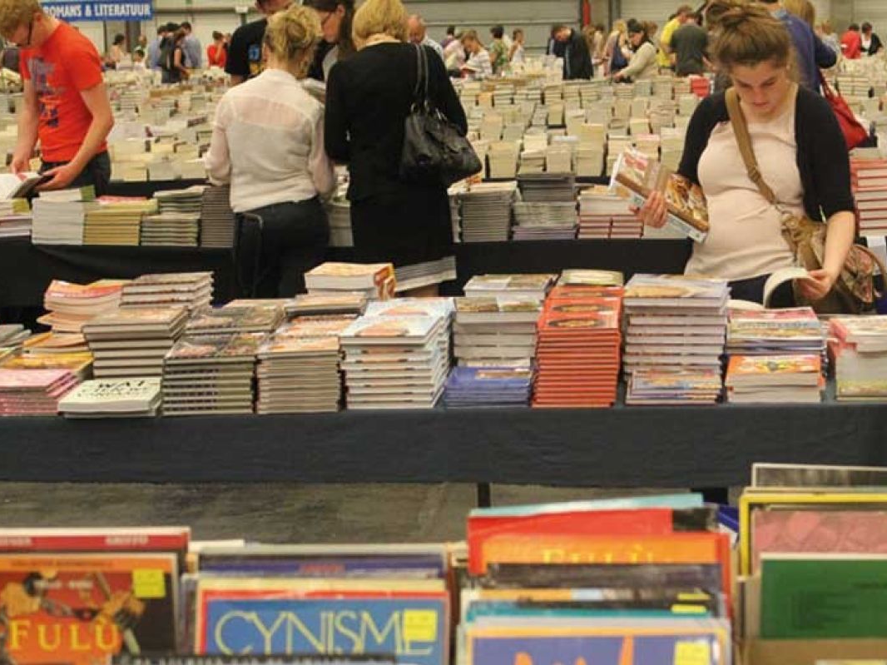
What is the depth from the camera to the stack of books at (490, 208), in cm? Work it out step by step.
Edges: (487, 182), (487, 242)
Real size across the line of sight ≈ 22.2 cm
Apparent size = 242 − 182 = 60 px
Focal length ≈ 1670 px
Distance = focal length × real size / apparent size = 1670 × 22.2 / 60 = 617.9 cm
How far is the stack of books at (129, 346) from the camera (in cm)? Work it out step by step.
Edges: (81, 331), (184, 328)
Real size across the line of sight ≈ 24.3 cm
Apparent size = √((184 − 81)² + (331 − 328)²) = 103 px
Distance = focal length × real size / apparent size = 1670 × 24.3 / 103 = 394.0 cm
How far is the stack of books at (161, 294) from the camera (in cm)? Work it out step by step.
Edges: (121, 291), (213, 291)
Real size across the line of sight ≈ 23.2 cm
Apparent size = 213 − 121 = 92 px
Distance = focal length × real size / apparent size = 1670 × 23.2 / 92 = 421.1 cm
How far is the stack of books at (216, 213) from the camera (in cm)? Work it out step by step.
Edges: (217, 185), (216, 249)
Real size across the line of sight ≈ 24.0 cm
Apparent size = √((217 − 216)² + (249 − 185)²) = 64 px
Distance = focal length × real size / apparent size = 1670 × 24.0 / 64 = 626.2 cm
